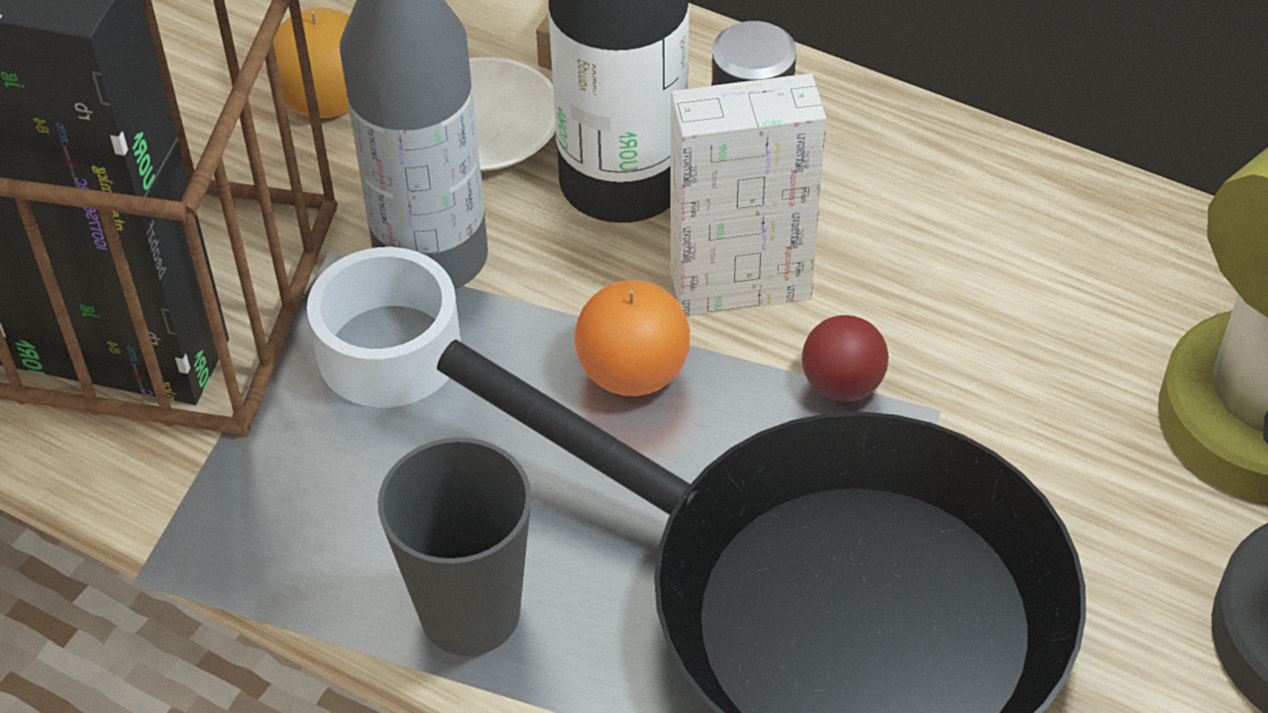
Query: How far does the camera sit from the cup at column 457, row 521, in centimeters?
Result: 118
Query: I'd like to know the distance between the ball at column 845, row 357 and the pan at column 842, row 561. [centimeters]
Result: 13
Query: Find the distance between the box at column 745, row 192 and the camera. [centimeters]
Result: 126
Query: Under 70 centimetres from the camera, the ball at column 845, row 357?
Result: No
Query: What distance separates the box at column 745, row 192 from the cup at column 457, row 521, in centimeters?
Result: 27
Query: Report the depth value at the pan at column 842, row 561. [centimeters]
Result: 122
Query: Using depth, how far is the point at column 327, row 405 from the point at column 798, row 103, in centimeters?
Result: 35
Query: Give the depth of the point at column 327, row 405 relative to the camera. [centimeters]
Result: 130
